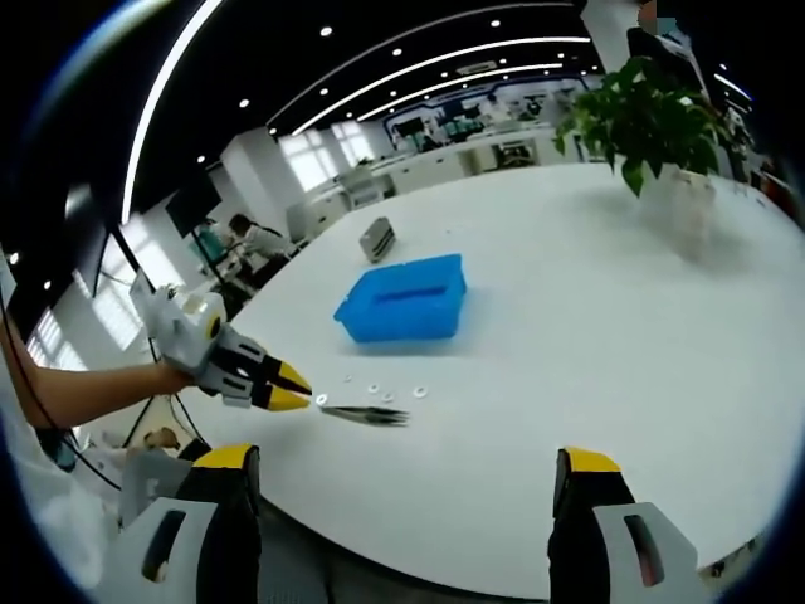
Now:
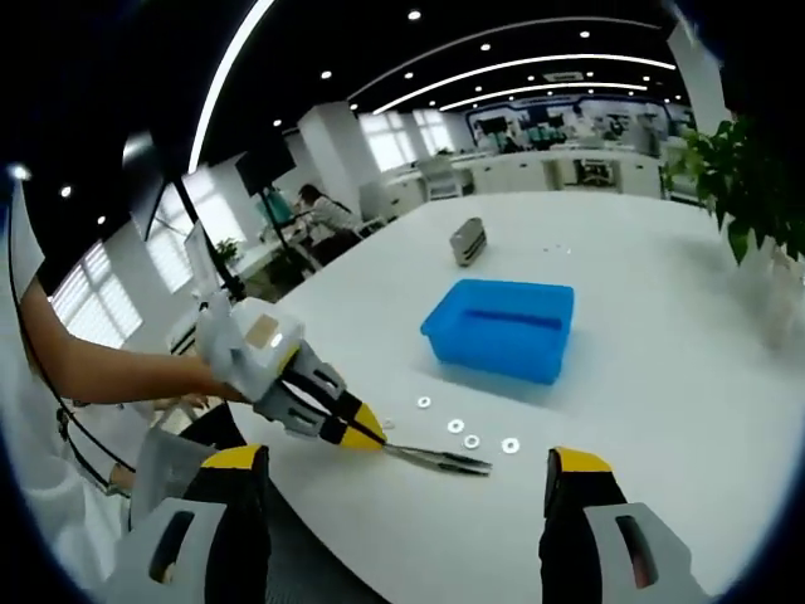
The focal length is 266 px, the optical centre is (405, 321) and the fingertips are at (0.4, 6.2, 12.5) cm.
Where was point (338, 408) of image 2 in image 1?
[263, 372]
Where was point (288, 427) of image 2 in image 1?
[224, 395]
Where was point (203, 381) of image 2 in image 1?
[153, 379]
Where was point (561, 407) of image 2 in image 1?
[463, 353]
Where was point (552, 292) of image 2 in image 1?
[443, 262]
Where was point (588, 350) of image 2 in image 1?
[486, 304]
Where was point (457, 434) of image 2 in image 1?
[375, 393]
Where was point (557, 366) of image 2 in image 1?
[455, 322]
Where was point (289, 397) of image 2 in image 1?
[222, 369]
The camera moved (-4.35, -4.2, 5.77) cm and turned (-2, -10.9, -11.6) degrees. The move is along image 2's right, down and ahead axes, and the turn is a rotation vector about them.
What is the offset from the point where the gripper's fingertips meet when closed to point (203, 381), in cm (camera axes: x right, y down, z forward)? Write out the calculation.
Same point in image 1: (153, 379)
Lens distortion: too large to triangulate
Estimated depth: about 21.2 cm
Right of the camera: about -21.0 cm
Down from the camera: about 6.2 cm
From the fingertips = (right, down, depth) - fingertips = (-21.0, 6.2, 21.2) - (0.4, 6.2, 12.5) = (-21.4, 0.0, 8.7) cm
Between the fingers? no
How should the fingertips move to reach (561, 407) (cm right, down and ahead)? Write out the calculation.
Same point in image 1: (463, 353)
Lens distortion: too large to triangulate
Estimated depth: about 22.4 cm
Right of the camera: about 15.6 cm
Down from the camera: about 8.5 cm
From the fingertips = (right, down, depth) - fingertips = (15.6, 8.5, 22.4) - (0.4, 6.2, 12.5) = (15.2, 2.3, 9.9) cm
Between the fingers? no
